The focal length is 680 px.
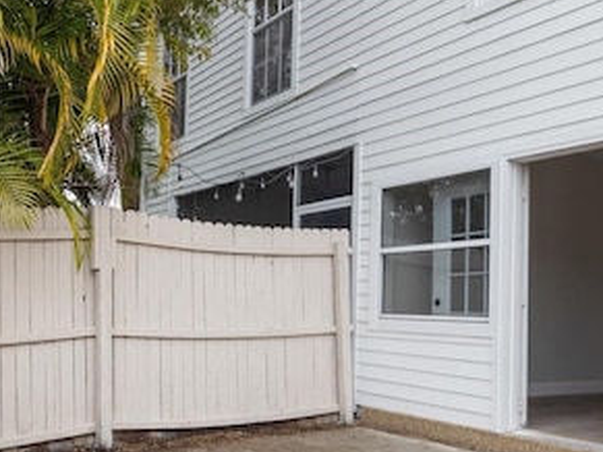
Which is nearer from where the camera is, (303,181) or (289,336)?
(289,336)

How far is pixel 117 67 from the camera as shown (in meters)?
4.16

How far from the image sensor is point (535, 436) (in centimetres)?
507

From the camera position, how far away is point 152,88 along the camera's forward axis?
4384mm

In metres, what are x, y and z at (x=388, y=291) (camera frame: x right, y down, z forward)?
(0.76, 0.62, 6.31)

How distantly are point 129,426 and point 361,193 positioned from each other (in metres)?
3.13

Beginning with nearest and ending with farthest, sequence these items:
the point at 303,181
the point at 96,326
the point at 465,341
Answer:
the point at 96,326 < the point at 465,341 < the point at 303,181

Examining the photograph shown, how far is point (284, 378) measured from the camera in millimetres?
5825

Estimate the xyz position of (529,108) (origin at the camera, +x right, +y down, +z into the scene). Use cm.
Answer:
(157, -79, 527)

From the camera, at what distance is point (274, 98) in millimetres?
8074

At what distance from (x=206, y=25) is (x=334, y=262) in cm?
243

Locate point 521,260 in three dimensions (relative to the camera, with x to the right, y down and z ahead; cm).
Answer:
(158, 28, 535)

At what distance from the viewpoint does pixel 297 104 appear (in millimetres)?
7642

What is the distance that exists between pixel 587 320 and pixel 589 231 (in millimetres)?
1053

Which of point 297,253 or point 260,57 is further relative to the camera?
point 260,57

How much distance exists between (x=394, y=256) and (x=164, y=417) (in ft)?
8.38

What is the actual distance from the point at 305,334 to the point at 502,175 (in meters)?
2.03

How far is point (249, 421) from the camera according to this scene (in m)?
5.52

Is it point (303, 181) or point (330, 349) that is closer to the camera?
point (330, 349)

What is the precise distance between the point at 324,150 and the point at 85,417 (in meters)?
3.81

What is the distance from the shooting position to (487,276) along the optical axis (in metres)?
5.43

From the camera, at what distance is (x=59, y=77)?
3.90m

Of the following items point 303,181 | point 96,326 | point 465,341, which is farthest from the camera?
point 303,181
